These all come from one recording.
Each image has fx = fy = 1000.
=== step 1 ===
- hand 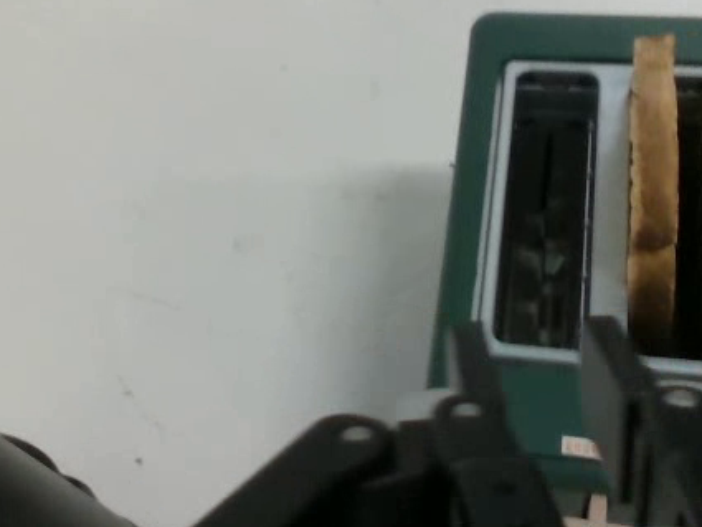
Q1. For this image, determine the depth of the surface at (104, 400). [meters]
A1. The scene depth at the surface at (104, 400) is 0.537 m.

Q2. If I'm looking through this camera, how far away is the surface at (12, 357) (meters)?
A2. The camera is separated from the surface at (12, 357) by 0.557 m.

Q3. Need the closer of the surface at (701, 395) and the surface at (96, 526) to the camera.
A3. Out of the surface at (701, 395) and the surface at (96, 526), closest to the camera is the surface at (701, 395).

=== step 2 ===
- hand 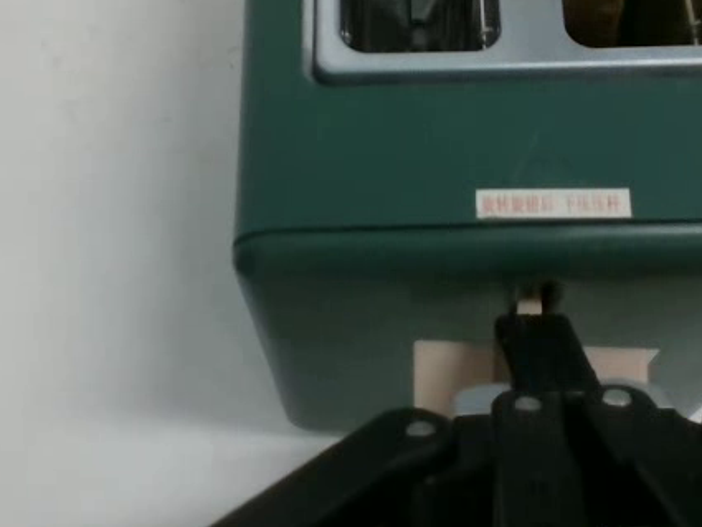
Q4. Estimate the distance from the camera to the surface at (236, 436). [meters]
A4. Relative to the camera, the surface at (236, 436) sits at a depth of 0.339 m.

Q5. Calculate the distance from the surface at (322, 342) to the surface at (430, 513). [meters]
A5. In the real scene, the surface at (322, 342) and the surface at (430, 513) are separated by 0.100 m, point to point.

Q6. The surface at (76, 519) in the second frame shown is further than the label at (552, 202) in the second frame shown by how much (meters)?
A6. The surface at (76, 519) in the second frame shown is more remote from the camera than the label at (552, 202) in the second frame shown by 0.135 m.

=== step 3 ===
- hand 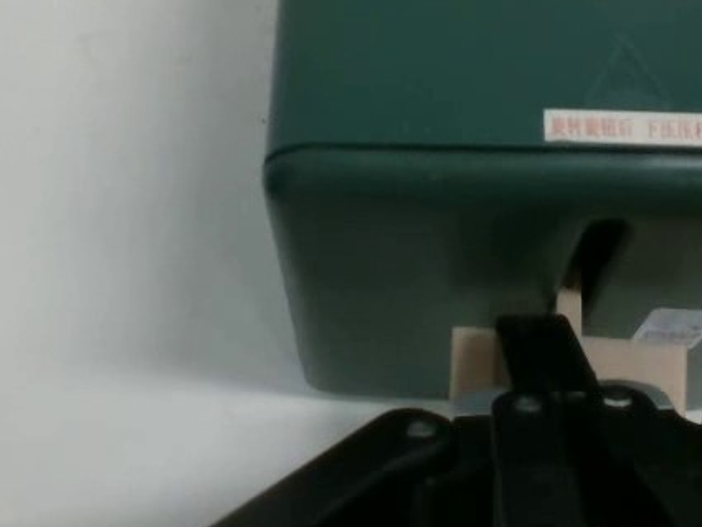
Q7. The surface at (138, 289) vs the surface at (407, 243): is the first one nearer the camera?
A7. nope

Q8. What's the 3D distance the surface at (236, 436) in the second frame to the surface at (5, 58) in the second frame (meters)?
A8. Measured in 3D, the distance from the surface at (236, 436) in the second frame to the surface at (5, 58) in the second frame is 0.182 m.

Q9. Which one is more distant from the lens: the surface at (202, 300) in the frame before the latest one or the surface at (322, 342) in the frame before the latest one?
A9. Of the two, the surface at (202, 300) in the frame before the latest one and the surface at (322, 342) in the frame before the latest one, the farther is the surface at (202, 300) in the frame before the latest one.

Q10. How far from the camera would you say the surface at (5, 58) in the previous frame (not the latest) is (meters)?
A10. Seen from the camera, the surface at (5, 58) in the previous frame (not the latest) lies at a depth of 0.401 m.

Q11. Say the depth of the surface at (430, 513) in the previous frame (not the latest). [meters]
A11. Looking through the camera, the surface at (430, 513) in the previous frame (not the latest) is about 0.139 m away.

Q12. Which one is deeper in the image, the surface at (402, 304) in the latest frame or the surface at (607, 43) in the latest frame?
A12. Checking the surface at (607, 43) in the latest frame against the surface at (402, 304) in the latest frame, the farther from the camera turns out to be the surface at (402, 304) in the latest frame.

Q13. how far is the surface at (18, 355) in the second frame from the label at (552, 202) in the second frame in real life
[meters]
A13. Going straight from the label at (552, 202) in the second frame to the surface at (18, 355) in the second frame covers 0.225 m.

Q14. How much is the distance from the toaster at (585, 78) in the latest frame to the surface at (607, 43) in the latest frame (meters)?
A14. The toaster at (585, 78) in the latest frame and the surface at (607, 43) in the latest frame sit about 0.008 m from each other.

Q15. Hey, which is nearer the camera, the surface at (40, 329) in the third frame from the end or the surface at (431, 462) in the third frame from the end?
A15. The surface at (40, 329) in the third frame from the end and the surface at (431, 462) in the third frame from the end differ in depth, and the closer of them is the surface at (431, 462) in the third frame from the end.

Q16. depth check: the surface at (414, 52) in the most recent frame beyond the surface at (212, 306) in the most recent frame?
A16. nope

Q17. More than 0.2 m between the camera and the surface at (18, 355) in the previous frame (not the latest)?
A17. yep

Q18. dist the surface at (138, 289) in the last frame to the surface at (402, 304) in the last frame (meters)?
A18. As the crow flies, the surface at (138, 289) in the last frame to the surface at (402, 304) in the last frame is 0.134 m.

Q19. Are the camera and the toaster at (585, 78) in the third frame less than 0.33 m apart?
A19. yep

